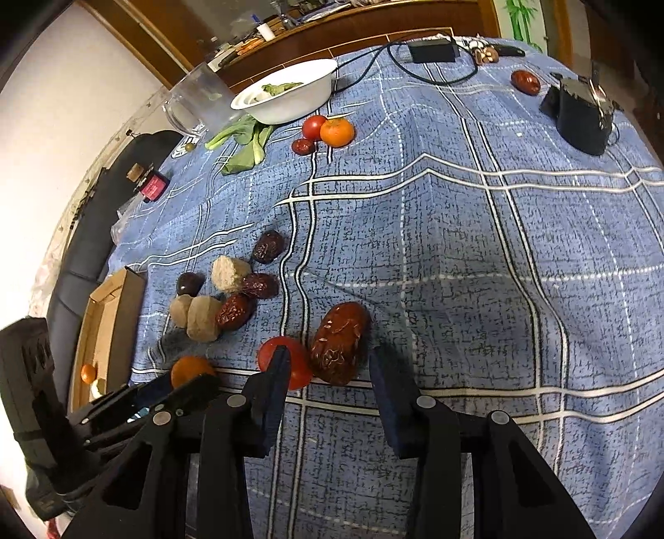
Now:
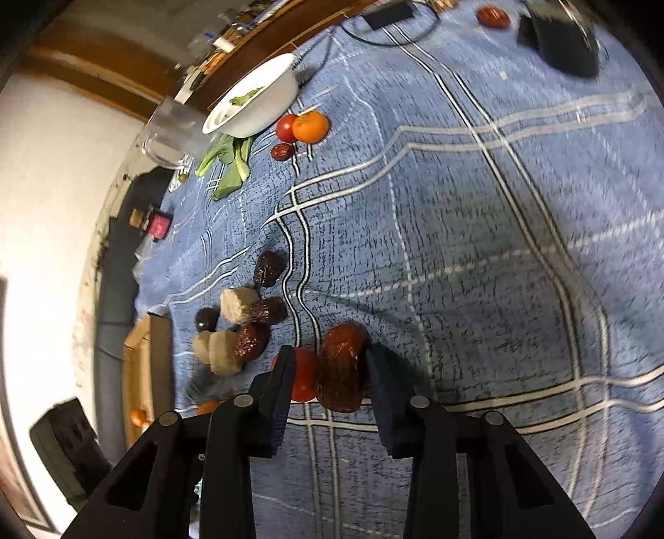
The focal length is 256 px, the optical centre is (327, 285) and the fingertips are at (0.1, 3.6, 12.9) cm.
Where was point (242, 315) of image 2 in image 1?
[233, 284]
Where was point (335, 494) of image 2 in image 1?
[296, 475]
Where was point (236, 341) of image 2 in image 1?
[220, 308]
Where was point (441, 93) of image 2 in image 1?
[462, 135]
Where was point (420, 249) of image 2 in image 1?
[419, 256]
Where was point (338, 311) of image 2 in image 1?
[336, 295]
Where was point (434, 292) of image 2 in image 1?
[426, 293]
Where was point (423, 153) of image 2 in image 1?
[437, 179]
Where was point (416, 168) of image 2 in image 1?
[430, 190]
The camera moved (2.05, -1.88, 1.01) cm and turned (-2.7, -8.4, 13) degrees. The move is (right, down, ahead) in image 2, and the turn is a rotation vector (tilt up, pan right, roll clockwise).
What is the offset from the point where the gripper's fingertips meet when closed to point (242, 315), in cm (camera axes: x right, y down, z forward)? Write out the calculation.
Same point in image 1: (233, 284)
Lens distortion: small
Corrected for the turn = (233, 284) rotated by (2.7, 8.4, -13) degrees = (274, 288)
Parallax in x = 274 - 242 = 32 px
Pixels from centre = 274 - 327 = -53 px
Depth = (focal length * move right - pixels from centre * move ahead) / parallax = (256 * 2.05 - (-53) * 1.01) / 32 = (524.8 - (-53.53)) / 32 = 578.33 / 32 = 18.1 cm
Right of the camera ≈ -6.3 cm
Down from the camera ≈ 2.2 cm
Offset = (right, down, depth) - fingertips = (-6.3, 2.2, 18.1) - (0.1, 3.6, 12.9) = (-6.4, -1.4, 5.2) cm
If I closed now, would that point be between the fingertips? no
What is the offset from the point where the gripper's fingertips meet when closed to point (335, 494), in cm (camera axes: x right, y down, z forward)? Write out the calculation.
Same point in image 1: (296, 475)
Lens distortion: large, but it mostly cancels out here
Corrected for the turn = (296, 475) rotated by (2.7, 8.4, -13) degrees = (375, 456)
Parallax in x = 375 - 335 = 40 px
Pixels from centre = 375 - 327 = 48 px
Depth = (focal length * move right - pixels from centre * move ahead) / parallax = (256 * 2.05 - 48 * 1.01) / 40 = (524.8 - 48.48) / 40 = 476.32 / 40 = 11.9 cm
Right of the camera ≈ 0.5 cm
Down from the camera ≈ 12.9 cm
Offset = (right, down, depth) - fingertips = (0.5, 12.9, 11.9) - (0.1, 3.6, 12.9) = (0.4, 9.3, -1.0) cm
If I closed now, would that point be between the fingertips? no
